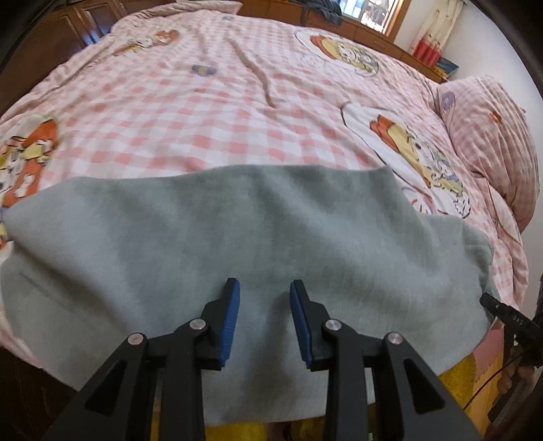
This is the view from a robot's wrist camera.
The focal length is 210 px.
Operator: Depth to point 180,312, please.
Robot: 10.9 cm
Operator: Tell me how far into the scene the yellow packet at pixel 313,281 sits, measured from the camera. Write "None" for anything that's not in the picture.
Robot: None
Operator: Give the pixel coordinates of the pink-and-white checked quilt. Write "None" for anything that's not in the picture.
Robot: 220,112
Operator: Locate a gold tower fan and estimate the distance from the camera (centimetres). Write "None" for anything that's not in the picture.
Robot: None
